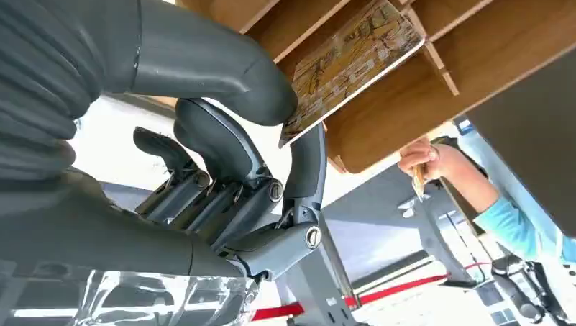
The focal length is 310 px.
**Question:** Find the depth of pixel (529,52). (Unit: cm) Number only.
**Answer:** 19.8

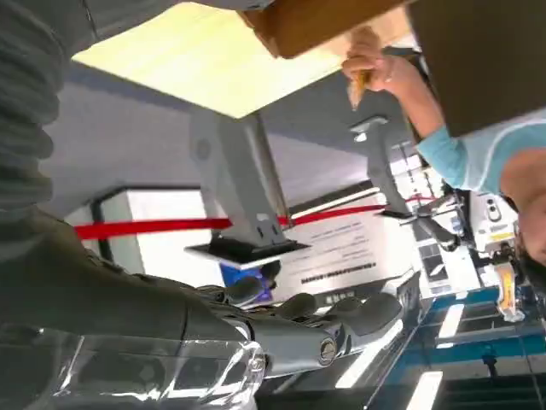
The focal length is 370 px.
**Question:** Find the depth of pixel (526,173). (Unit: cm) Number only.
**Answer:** 76.0

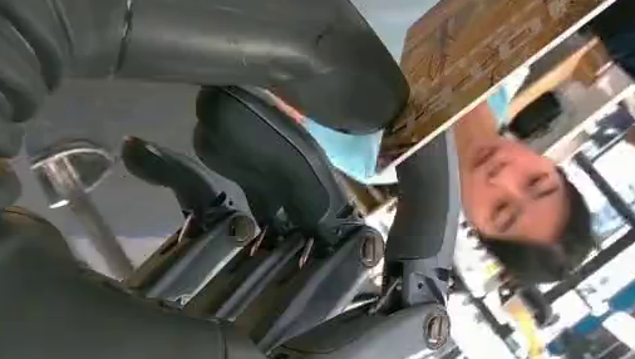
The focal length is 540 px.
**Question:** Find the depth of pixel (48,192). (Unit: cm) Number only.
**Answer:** 219.2

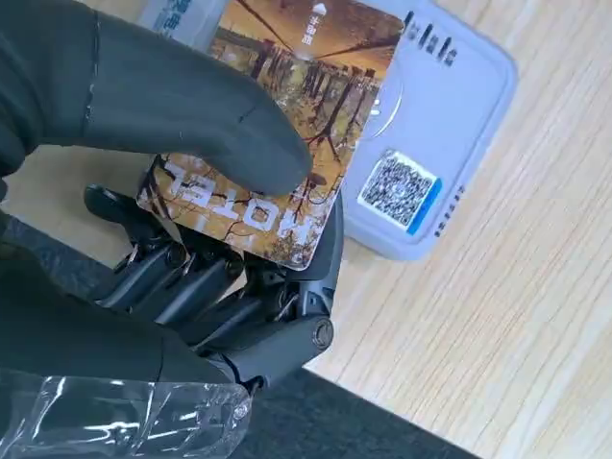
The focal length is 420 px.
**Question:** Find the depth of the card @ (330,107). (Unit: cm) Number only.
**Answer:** 11.8

